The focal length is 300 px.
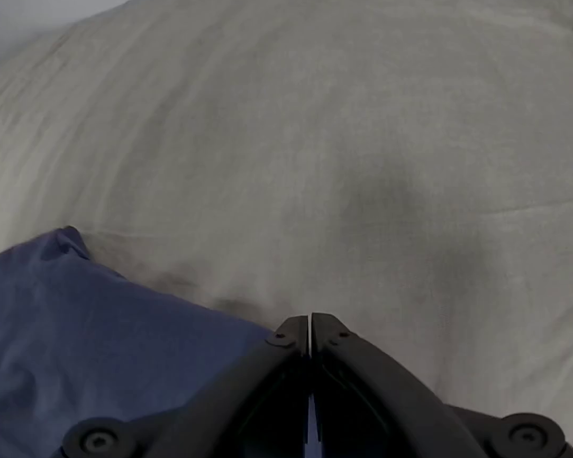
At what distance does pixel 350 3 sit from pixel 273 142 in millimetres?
249

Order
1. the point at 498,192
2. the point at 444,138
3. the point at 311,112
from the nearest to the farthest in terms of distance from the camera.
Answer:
1. the point at 498,192
2. the point at 444,138
3. the point at 311,112

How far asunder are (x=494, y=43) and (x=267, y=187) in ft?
0.92

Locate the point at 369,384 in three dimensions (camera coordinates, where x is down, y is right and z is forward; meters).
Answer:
(0.039, 0.019, 0.067)

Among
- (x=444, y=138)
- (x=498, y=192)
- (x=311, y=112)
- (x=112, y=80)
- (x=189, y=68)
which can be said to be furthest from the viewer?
(x=112, y=80)

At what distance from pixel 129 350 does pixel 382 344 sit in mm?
120

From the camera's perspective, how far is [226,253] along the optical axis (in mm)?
177

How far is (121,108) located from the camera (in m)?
0.27

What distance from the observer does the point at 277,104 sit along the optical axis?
224 mm

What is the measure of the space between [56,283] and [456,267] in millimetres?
224

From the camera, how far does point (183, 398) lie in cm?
11.1

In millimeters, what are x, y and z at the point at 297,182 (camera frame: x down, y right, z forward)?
(-30, 7, 189)

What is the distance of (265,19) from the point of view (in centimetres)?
30.6

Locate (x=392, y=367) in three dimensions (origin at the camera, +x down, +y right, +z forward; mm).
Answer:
(37, 27, 72)

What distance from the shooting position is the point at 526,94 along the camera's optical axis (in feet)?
0.60

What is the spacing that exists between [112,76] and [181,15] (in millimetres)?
167

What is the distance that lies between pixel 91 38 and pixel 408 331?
71.8 cm

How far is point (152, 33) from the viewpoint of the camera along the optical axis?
0.37 meters

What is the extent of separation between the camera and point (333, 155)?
0.631ft

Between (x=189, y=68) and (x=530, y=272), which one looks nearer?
(x=530, y=272)

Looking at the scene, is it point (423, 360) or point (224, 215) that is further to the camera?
point (224, 215)

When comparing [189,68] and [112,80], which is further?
[112,80]

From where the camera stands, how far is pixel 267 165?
0.653 ft
